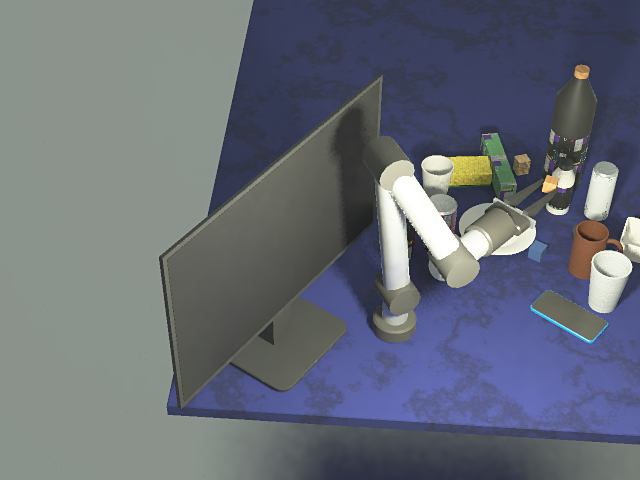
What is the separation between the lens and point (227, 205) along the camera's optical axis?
6.143ft

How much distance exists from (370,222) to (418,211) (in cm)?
38.0

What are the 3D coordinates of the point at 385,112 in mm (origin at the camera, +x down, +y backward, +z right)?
(-312, -2824, 161)

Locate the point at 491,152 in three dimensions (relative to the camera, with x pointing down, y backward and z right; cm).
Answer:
(-20.0, -264.1, 39.3)

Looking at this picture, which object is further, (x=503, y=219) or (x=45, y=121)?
(x=45, y=121)

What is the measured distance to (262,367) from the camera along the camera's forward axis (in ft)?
7.291

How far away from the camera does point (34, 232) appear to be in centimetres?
387.7

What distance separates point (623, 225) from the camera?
253.5 cm

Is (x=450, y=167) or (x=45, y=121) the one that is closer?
(x=450, y=167)

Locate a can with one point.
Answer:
[600, 191]

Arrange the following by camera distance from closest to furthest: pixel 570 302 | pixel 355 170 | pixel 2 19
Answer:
1. pixel 355 170
2. pixel 570 302
3. pixel 2 19

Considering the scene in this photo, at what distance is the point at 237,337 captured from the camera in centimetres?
209.8

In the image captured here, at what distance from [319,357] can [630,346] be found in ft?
2.023

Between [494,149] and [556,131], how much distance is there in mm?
180

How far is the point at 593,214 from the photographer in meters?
2.528

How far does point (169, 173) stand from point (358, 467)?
1408 millimetres

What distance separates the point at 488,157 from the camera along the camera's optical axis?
263.9 cm

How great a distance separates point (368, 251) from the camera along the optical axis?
2.470 meters

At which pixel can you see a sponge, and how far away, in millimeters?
(471, 172), 2599 millimeters
